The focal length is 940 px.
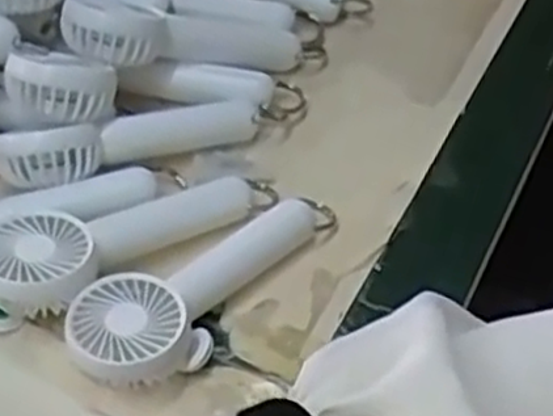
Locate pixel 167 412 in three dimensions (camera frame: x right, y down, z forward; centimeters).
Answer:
(-5.2, 9.8, 44.4)

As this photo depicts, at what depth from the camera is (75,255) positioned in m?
0.460

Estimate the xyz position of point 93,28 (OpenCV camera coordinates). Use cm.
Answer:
(-9.9, -9.7, 51.6)

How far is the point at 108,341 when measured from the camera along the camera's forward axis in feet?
1.415

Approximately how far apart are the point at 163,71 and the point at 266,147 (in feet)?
0.257

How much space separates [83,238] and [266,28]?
0.200m

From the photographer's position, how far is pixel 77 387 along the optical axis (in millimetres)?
448

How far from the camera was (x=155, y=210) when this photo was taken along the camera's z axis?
1.629 feet

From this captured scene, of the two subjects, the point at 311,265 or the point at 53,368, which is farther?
the point at 311,265

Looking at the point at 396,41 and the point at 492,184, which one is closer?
the point at 492,184

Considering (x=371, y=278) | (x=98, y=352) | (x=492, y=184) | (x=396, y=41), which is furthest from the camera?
(x=396, y=41)

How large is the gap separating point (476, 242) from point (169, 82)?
0.667ft

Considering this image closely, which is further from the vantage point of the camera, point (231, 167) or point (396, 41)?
point (396, 41)

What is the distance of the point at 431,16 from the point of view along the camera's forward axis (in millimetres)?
642

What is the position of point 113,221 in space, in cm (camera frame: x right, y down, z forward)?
(-8.4, 0.7, 48.5)

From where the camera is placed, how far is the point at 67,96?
50.3 centimetres

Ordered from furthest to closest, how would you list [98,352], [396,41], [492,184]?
[396,41] → [492,184] → [98,352]

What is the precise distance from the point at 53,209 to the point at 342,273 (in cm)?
15.4

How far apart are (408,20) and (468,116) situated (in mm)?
101

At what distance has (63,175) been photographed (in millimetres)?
506

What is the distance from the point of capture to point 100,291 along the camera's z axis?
45.1 centimetres

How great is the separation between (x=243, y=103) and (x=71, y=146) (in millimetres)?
106

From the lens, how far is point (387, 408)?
12.60 inches
